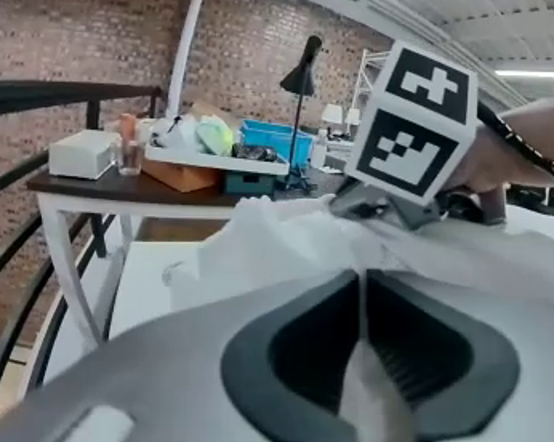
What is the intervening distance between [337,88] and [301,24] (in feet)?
3.028

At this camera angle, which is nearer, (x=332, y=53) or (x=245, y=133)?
(x=245, y=133)

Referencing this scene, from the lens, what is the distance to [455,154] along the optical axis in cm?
9.9

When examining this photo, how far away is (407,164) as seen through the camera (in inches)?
4.84

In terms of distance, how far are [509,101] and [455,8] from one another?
3520 mm

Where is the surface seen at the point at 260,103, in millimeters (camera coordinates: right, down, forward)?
(-245, -1308, 2596)

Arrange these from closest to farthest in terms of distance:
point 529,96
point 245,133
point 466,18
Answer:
point 245,133 → point 466,18 → point 529,96

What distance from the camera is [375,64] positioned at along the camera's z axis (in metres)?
2.542

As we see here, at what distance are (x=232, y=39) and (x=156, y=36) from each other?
2.658 feet

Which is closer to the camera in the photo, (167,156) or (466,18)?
(167,156)

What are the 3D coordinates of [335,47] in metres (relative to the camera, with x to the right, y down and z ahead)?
(0.622, -2.145, 2.451)

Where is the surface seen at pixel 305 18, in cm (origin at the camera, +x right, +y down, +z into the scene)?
(18.3, -234.0, 222.2)

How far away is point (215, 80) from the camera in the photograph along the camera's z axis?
2383mm

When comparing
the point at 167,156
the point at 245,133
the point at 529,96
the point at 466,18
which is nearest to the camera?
the point at 167,156

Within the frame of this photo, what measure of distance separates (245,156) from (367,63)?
291.5cm

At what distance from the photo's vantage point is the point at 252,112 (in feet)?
8.626

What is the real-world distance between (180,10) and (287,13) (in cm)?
119.2

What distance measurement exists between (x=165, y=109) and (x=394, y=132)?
2.839 metres

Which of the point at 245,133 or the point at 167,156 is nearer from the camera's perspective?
the point at 167,156

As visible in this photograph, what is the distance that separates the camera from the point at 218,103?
250.0 centimetres

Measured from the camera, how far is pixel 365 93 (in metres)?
2.721

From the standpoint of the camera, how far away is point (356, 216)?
0.749ft

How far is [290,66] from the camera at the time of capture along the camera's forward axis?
2.469m
